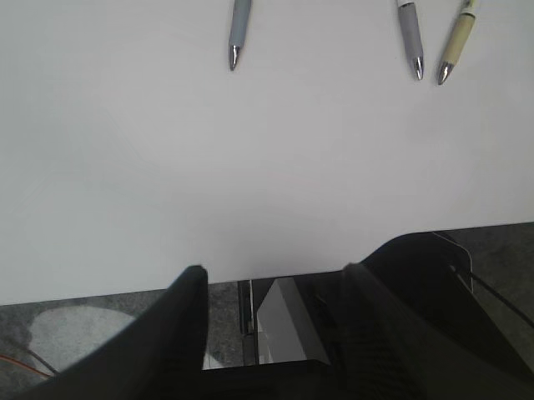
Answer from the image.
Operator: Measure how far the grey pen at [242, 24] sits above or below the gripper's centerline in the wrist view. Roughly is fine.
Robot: 8 cm up
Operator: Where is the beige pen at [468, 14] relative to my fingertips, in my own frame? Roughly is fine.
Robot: 15 cm right, 8 cm up, 24 cm forward
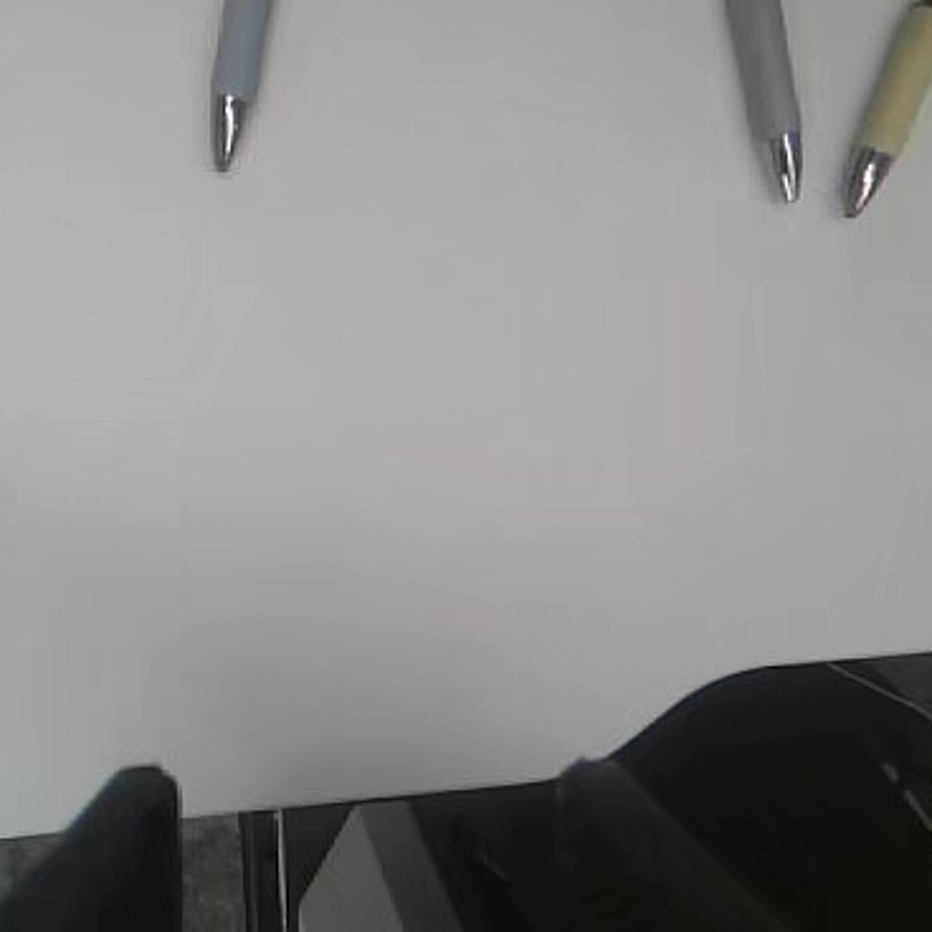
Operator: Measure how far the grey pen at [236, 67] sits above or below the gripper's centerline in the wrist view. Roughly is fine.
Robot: 7 cm up
